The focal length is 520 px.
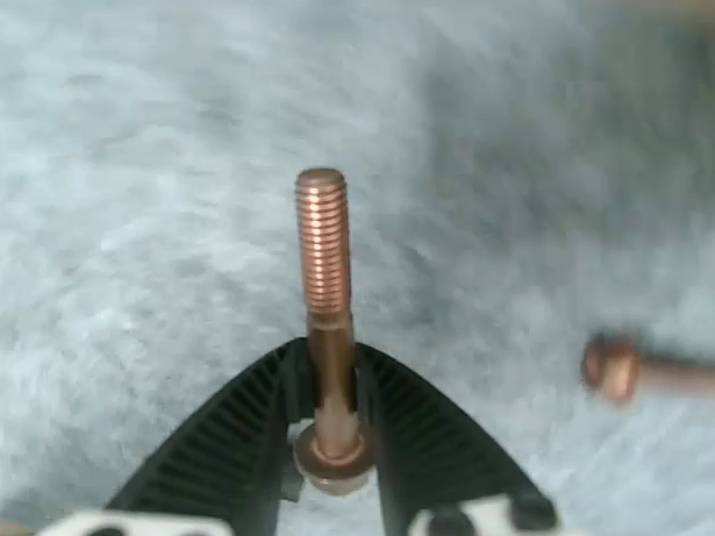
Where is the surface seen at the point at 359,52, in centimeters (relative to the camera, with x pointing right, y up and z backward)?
(0.1, 5.3, -12.8)

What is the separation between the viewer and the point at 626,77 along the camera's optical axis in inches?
5.04

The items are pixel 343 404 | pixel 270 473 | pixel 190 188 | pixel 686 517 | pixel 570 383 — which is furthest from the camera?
pixel 686 517

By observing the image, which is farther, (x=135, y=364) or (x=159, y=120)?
(x=135, y=364)

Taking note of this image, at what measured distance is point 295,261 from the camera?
0.16 m

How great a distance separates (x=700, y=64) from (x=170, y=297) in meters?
0.16

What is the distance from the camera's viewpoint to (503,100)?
0.433 feet

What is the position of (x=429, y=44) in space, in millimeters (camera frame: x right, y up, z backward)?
(17, 54, -127)

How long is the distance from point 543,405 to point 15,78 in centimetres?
18.5

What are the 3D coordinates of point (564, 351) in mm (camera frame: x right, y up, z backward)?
(67, -27, -169)

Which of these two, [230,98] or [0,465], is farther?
[0,465]

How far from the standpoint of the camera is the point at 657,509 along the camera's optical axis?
0.20 meters

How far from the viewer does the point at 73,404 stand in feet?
0.62

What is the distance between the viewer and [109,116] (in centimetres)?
13.9

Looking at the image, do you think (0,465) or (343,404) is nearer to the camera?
(343,404)

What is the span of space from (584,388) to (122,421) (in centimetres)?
16.3

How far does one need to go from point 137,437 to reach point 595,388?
0.16 meters

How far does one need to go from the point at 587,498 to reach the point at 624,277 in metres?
0.10

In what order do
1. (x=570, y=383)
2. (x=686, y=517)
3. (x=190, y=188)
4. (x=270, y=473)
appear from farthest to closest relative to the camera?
(x=686, y=517), (x=570, y=383), (x=190, y=188), (x=270, y=473)

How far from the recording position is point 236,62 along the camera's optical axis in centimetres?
13.1

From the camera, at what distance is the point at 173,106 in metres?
0.14

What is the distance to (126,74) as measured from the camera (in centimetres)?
13.4

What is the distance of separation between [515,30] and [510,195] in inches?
1.64
